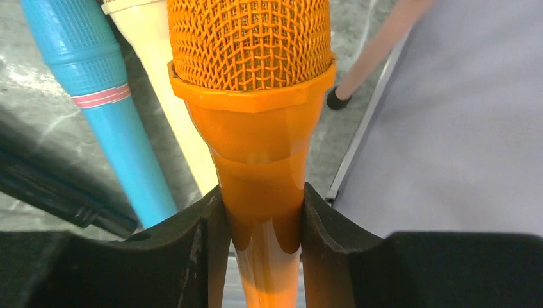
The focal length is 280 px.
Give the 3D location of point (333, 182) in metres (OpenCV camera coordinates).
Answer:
(0.063, 0.033, 0.310)

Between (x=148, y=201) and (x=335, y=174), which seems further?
(x=335, y=174)

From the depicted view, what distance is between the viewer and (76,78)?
0.17 m

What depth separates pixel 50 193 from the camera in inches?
8.35

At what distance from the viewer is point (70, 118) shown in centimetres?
21.8

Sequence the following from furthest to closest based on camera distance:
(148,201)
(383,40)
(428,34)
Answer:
1. (428,34)
2. (148,201)
3. (383,40)

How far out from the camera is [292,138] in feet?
0.25

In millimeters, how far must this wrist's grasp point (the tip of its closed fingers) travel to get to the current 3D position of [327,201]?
206

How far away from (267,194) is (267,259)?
38mm

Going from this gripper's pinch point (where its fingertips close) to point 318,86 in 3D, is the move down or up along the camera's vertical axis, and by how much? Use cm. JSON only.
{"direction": "up", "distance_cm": 3.6}

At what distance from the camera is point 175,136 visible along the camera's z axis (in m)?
0.22

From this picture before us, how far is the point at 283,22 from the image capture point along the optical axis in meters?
0.06

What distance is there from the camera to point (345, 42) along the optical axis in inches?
9.74

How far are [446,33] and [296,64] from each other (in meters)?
0.26

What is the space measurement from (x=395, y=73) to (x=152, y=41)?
0.22 meters

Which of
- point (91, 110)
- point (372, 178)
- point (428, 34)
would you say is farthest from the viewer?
point (372, 178)

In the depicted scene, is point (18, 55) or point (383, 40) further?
point (18, 55)

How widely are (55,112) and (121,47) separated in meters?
0.07

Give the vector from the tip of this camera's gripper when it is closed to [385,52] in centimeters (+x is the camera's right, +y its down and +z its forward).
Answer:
(7.0, -7.8, 1.4)

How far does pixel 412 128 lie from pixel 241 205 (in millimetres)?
236

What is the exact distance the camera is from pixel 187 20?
2.47 inches

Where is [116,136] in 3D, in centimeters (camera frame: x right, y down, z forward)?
(-11.6, -1.2, 20.0)

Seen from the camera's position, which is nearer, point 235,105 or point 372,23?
point 235,105

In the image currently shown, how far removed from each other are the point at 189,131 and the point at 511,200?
0.754 feet

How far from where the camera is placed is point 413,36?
0.27m

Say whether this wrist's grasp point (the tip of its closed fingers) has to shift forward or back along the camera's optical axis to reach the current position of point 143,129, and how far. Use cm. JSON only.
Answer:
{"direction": "forward", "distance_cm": 6.5}

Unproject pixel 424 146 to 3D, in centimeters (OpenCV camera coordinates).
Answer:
(13.7, -0.6, 25.7)
